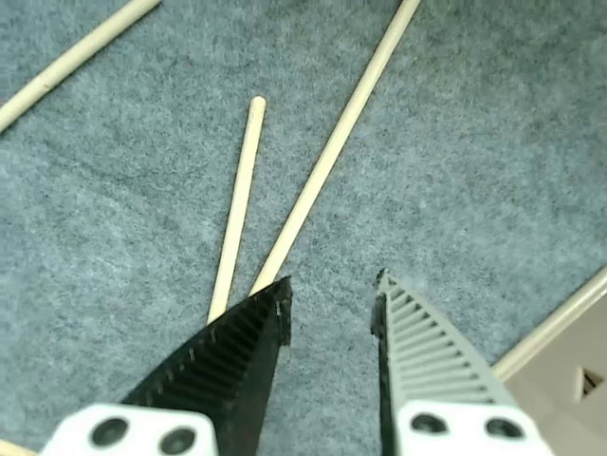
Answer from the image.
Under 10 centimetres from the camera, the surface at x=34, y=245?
No.
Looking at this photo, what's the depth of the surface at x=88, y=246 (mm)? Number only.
155
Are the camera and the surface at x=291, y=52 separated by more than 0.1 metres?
Yes.
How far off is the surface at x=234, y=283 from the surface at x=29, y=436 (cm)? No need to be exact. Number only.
9
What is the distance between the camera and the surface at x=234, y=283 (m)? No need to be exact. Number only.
0.16
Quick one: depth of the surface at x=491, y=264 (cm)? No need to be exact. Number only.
16
